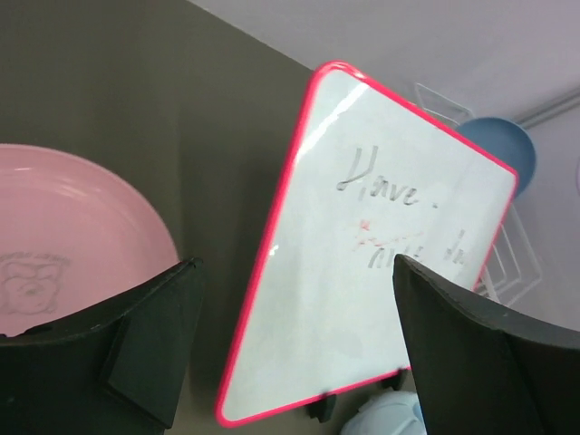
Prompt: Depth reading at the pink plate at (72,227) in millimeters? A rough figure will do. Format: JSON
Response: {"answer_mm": 270}

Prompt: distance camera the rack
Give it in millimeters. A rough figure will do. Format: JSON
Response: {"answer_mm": 842}

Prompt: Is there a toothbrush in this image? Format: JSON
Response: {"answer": false}

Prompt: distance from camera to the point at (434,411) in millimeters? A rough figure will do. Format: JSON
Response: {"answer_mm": 102}

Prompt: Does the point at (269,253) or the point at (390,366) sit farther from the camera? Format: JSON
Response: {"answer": "point at (390,366)"}

